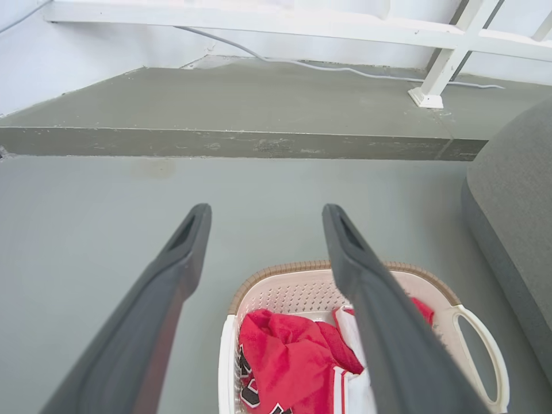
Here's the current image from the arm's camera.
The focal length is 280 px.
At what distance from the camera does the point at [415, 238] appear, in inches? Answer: The point at [415, 238] lies at roughly 22.1 in from the camera.
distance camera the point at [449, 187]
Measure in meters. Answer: The point at [449, 187] appears at a camera distance of 0.659 m.
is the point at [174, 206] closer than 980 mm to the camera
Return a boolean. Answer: true
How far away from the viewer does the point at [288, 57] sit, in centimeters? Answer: From where the picture was taken, the point at [288, 57] is about 80.0 cm away.
